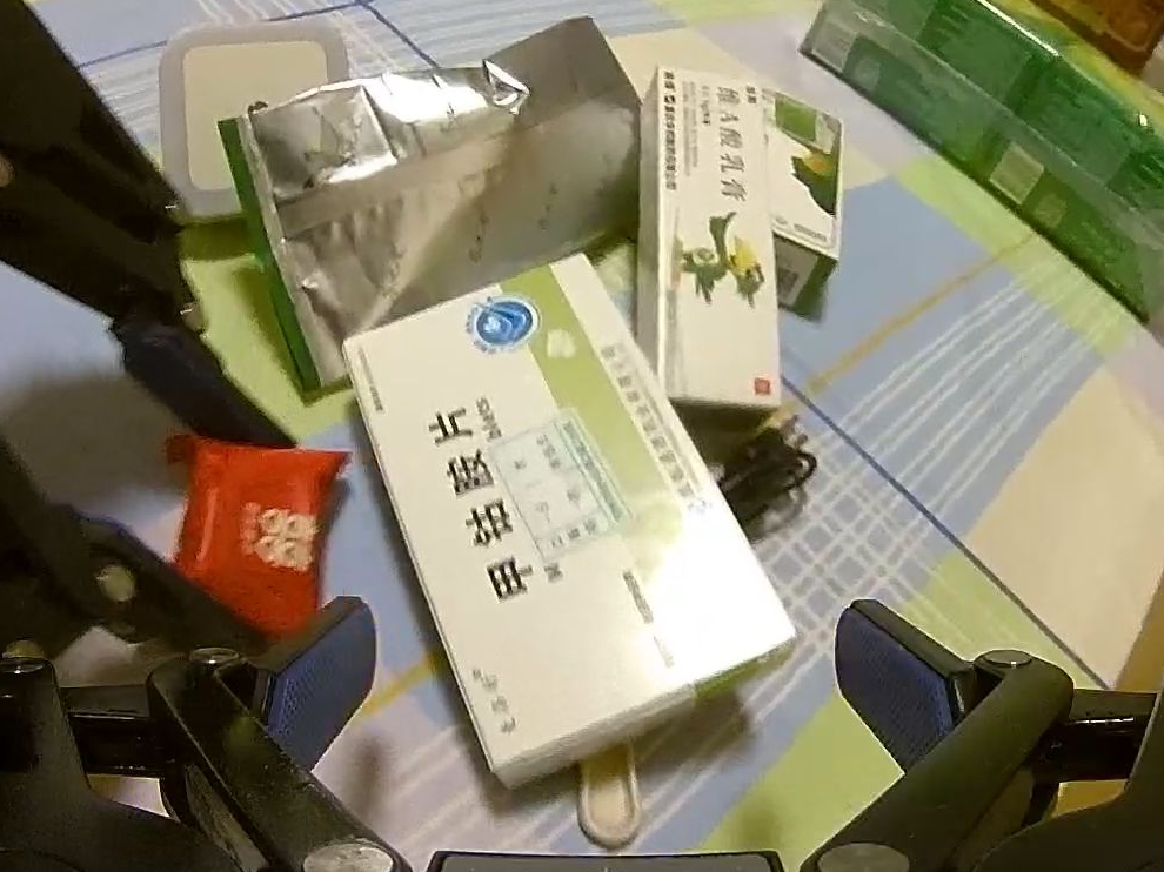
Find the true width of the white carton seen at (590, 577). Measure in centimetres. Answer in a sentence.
To fit around the white carton seen at (590, 577), the fingers should spread 6.7 centimetres.
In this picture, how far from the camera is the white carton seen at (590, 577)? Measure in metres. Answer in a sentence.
Along the camera's viewing axis, the white carton seen at (590, 577) is 0.184 metres out.
